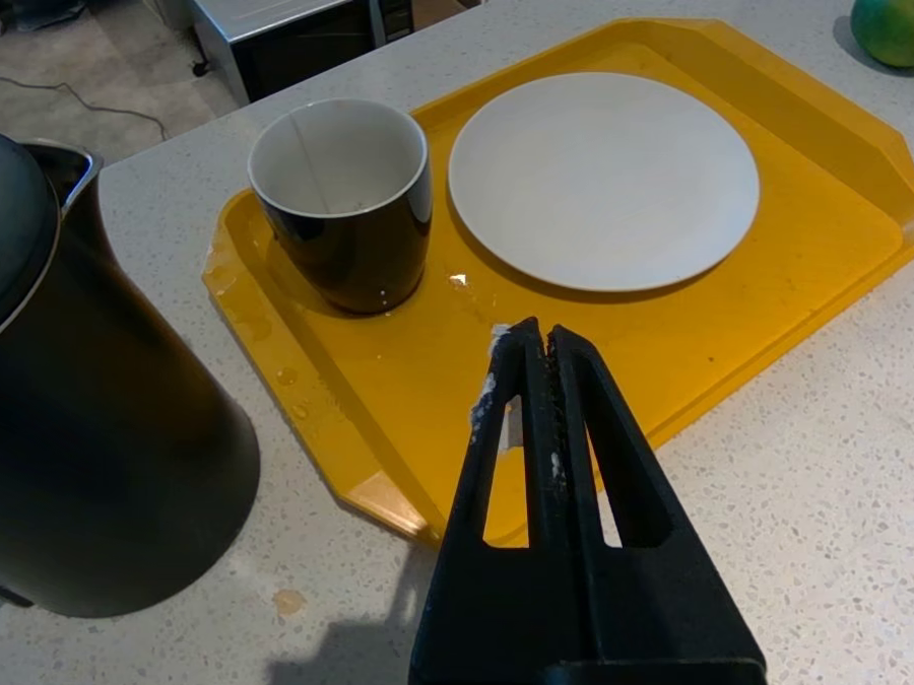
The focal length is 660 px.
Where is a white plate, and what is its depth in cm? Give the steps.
Location: (601, 178)
Edge pixels: (448, 182), (760, 182)
Size in the image = 760 - 448 = 312 px
True size ≈ 20.6 cm
Distance = focal length × true size / size in the image = 660 × 20.6 / 312 = 43.6 cm
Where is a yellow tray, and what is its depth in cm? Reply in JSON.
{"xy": [745, 334], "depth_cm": 39.2}
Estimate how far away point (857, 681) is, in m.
0.296
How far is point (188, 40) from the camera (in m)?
1.971
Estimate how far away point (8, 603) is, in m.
0.317
